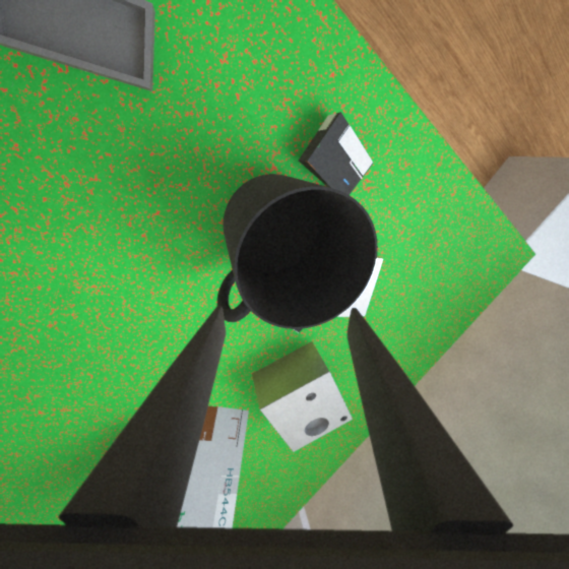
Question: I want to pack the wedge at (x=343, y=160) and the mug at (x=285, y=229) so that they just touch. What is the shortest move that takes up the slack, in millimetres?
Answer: 13 mm

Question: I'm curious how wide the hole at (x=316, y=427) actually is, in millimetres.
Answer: 33 mm

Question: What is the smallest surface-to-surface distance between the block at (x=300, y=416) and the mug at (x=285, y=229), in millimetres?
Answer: 111 mm

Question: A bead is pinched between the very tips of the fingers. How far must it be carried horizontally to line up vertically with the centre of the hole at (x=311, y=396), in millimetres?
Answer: 190 mm

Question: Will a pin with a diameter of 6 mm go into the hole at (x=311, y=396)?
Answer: yes

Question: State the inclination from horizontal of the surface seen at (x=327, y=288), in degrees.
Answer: 90 degrees

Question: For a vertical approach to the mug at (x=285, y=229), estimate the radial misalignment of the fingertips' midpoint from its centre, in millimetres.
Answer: 31 mm

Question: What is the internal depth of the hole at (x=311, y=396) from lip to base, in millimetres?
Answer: 6 mm

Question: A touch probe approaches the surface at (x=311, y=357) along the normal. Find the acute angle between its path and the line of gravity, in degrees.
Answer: 90 degrees

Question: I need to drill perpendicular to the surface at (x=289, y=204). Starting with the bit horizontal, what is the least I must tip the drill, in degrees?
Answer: 90 degrees

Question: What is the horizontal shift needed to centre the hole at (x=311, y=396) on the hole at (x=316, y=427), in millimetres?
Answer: 57 mm

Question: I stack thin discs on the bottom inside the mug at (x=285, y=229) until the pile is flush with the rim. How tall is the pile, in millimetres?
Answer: 100 mm

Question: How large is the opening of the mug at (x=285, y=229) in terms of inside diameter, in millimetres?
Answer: 94 mm

